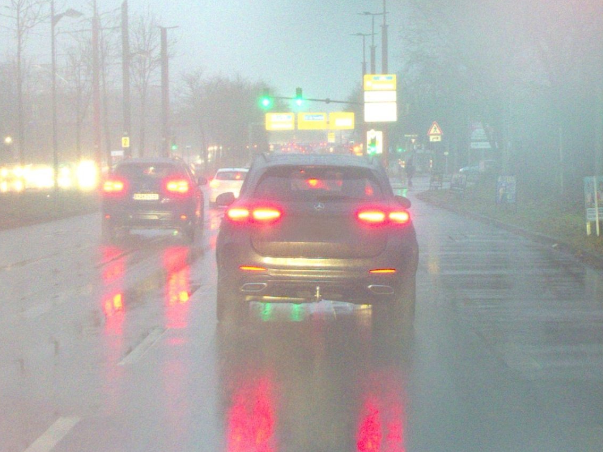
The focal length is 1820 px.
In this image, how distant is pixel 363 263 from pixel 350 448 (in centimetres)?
160

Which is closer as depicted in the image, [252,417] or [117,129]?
[252,417]

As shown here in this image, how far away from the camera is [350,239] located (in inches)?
627

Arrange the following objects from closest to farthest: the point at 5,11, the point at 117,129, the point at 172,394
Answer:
the point at 172,394, the point at 5,11, the point at 117,129

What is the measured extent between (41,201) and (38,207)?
458 millimetres

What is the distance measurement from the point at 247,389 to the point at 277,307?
0.76 m

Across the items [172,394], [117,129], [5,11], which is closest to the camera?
[172,394]

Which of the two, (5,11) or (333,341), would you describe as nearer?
(333,341)

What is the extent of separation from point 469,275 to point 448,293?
9.5 inches

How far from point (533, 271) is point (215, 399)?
3001 mm

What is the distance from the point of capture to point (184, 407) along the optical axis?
15942 millimetres

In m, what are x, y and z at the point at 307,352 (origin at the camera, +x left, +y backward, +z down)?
(-0.05, -16.05, 1.11)

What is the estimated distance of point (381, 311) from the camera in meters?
16.0

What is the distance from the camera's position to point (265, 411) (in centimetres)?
1596

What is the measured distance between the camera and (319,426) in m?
16.0

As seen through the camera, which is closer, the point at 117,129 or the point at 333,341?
the point at 333,341

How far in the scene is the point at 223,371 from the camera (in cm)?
1595

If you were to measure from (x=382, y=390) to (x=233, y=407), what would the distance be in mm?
1309

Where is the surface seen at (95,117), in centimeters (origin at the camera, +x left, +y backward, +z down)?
(872, -7711, -455)

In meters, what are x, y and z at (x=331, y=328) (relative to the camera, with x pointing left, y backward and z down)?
(-0.27, -15.96, 0.89)

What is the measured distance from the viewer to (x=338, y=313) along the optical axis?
1594cm

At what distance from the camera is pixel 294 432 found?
15958 mm

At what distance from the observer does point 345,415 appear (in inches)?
628
